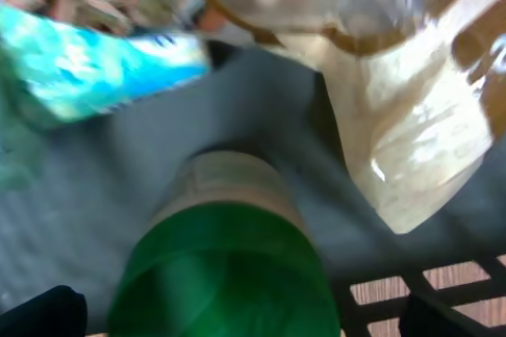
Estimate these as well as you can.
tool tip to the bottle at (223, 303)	1.7 centimeters
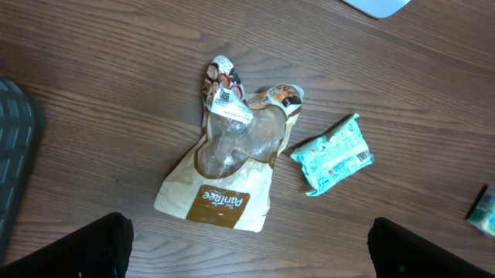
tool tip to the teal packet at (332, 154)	28.2 centimeters
